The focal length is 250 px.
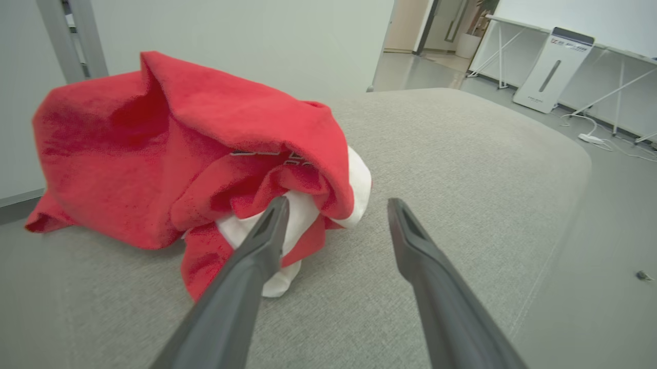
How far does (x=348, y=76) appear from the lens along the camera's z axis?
1007 mm

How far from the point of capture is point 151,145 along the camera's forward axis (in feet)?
0.604

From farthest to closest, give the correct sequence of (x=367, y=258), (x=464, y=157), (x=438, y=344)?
1. (x=464, y=157)
2. (x=367, y=258)
3. (x=438, y=344)

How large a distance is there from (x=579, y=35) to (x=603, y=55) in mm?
559

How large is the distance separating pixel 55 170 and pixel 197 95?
0.413 ft

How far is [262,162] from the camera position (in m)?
0.145

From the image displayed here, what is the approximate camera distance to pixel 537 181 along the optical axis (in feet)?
1.349

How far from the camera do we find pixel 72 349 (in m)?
0.151

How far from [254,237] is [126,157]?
6.30 inches

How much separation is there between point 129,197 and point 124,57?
0.551m

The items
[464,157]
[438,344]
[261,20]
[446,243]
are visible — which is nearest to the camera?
[438,344]

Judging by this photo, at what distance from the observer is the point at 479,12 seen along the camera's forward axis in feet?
11.760

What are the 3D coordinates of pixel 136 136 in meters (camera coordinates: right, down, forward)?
(-0.138, -0.034, 0.179)

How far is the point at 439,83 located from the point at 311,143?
299.4cm

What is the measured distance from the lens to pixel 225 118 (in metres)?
0.131

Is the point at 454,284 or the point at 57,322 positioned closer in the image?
the point at 454,284

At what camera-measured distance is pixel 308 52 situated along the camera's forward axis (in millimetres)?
828

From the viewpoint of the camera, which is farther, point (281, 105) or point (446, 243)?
point (446, 243)

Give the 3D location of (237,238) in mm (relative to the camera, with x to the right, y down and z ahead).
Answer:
(-52, 32, 147)

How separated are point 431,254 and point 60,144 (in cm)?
23.9

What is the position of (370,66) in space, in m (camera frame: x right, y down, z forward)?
(0.183, -0.492, 1.056)

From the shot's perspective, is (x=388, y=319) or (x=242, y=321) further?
(x=388, y=319)

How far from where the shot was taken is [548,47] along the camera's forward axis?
2.142 m
